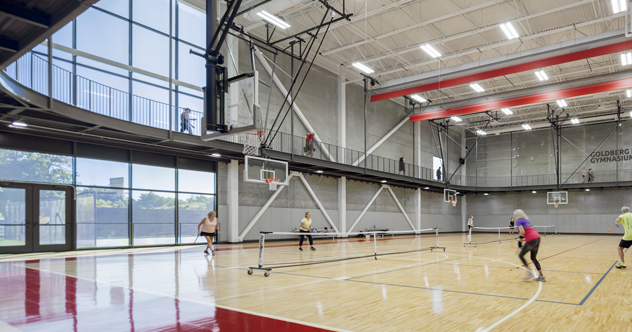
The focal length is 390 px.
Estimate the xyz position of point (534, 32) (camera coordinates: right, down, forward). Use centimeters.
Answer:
(1268, -771, 2261)

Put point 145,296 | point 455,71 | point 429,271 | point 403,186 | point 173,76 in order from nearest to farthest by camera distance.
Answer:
1. point 145,296
2. point 429,271
3. point 173,76
4. point 455,71
5. point 403,186

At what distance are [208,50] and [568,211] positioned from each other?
146 feet

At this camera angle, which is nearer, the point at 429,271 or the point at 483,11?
the point at 429,271

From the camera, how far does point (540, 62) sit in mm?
22286

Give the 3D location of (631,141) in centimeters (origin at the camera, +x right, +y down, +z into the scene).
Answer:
(3147, -248, 3845)

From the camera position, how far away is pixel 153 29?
66.3 ft

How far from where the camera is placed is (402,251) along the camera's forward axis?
17647 millimetres

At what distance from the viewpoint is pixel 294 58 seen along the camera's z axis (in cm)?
2662

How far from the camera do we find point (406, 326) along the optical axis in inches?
206

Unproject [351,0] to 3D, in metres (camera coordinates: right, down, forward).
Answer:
(1.84, -8.53, 20.40)

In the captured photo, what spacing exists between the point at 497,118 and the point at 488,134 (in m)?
5.79

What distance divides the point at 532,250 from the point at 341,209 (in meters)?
21.0

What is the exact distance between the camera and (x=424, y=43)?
22.5 meters

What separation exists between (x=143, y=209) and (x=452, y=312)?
58.9ft

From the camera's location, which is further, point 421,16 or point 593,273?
point 421,16

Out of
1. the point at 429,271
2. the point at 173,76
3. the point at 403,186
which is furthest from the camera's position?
the point at 403,186

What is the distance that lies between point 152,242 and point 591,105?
124 ft

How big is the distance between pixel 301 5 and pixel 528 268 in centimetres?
1613

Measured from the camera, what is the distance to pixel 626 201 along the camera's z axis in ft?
127

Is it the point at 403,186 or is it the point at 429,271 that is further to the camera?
the point at 403,186

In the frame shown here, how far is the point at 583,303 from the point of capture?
22.0 feet

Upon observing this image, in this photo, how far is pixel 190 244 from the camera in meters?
21.8
